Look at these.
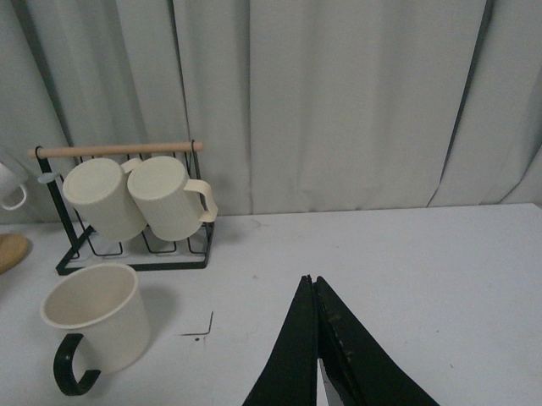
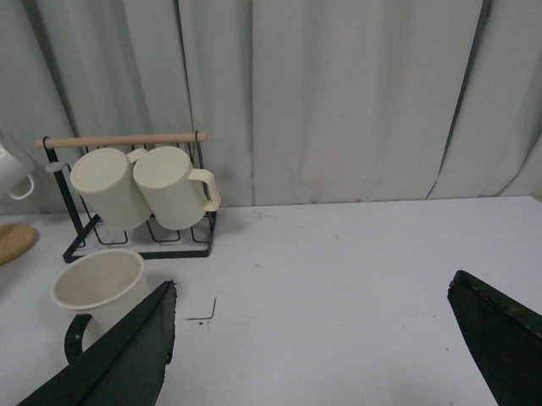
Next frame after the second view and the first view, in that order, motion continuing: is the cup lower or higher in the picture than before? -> Lower.
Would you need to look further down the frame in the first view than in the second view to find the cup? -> Yes.
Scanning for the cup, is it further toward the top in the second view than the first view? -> Yes.
